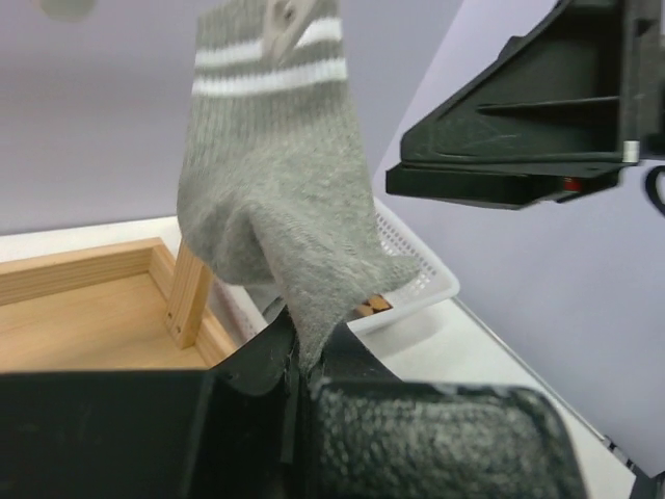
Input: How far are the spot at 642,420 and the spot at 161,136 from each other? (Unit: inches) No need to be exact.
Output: 33
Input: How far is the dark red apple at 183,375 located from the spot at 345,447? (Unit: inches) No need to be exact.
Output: not in view
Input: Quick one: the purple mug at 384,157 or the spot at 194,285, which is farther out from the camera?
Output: purple mug not found
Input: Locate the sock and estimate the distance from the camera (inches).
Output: 275,188, 4 inches
